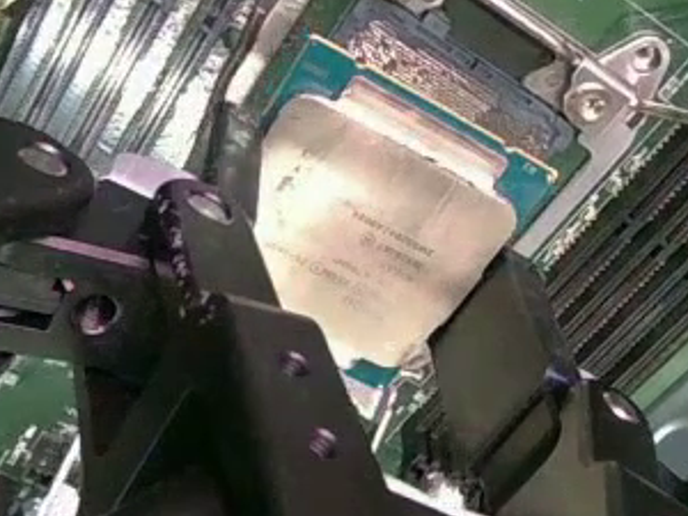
Looking through the camera, pixel (124, 86) is about 18 centimetres away.
From the camera's viewpoint, the farther of pixel (631, 154) and pixel (313, 464) is pixel (631, 154).
The distance separating pixel (631, 154) and pixel (56, 411) is roughly 15 centimetres.
The Euclidean distance from pixel (124, 86) to pixel (686, 264) measures 13 centimetres.
Between pixel (124, 49) and pixel (416, 423), the distance is 11 centimetres.
The depth of pixel (416, 423) is 23 centimetres.
The distance between the lens and pixel (686, 264) is 20 centimetres.
